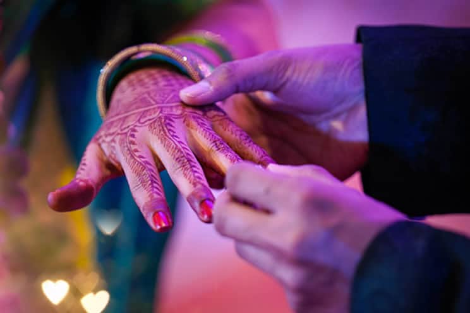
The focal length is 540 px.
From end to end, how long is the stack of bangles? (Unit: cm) about 8.5 cm
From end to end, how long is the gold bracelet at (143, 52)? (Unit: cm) about 6.5 cm
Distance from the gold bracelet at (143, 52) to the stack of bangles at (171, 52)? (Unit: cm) about 2.1 cm
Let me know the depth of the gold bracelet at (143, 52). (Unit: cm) about 34.5 cm
